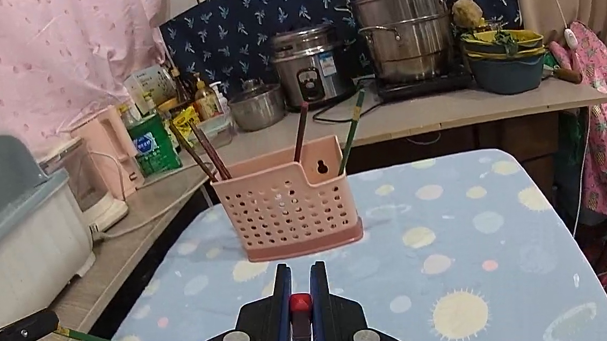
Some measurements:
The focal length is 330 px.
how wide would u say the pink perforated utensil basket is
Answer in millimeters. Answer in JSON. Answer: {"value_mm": 182}
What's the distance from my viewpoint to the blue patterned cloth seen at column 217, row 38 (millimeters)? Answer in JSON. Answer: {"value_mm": 1252}
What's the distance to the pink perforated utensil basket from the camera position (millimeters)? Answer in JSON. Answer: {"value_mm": 466}
